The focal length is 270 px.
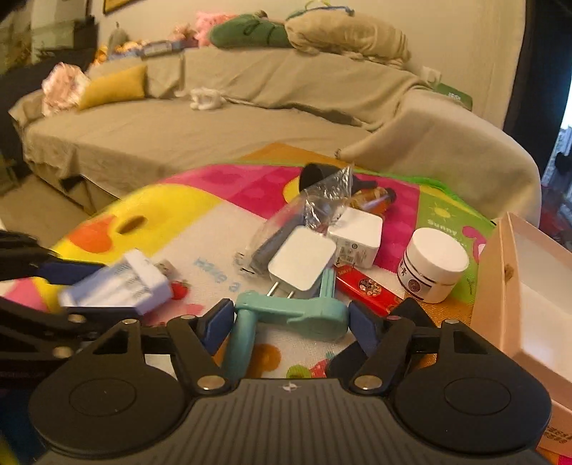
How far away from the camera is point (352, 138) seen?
0.731m

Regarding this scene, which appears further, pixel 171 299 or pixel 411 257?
pixel 411 257

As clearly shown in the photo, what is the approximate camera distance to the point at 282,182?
31.6 centimetres

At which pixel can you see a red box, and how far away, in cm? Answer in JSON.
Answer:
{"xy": [368, 286], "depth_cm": 18.8}

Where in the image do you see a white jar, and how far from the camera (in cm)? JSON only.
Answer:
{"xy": [434, 265], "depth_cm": 17.4}

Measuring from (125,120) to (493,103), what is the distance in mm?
1225

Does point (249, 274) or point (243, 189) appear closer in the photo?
point (249, 274)

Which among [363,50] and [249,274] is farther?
[363,50]

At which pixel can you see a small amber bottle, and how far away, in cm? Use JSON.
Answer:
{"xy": [375, 197], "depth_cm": 26.6}

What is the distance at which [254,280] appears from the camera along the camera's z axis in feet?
0.634

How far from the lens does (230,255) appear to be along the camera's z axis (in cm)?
21.0

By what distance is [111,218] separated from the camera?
0.229m

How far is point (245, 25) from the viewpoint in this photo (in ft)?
2.645

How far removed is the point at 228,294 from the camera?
0.180 meters

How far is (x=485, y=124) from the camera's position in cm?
37.9

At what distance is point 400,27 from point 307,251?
117.8cm

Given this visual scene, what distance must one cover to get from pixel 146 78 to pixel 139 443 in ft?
5.225

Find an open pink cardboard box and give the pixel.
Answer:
(529, 286)

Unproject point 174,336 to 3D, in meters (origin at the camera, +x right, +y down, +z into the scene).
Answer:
(-0.036, 0.029, 0.073)

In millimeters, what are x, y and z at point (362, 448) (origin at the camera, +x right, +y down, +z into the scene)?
(13, 38, 37)

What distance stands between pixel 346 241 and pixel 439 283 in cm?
8.2
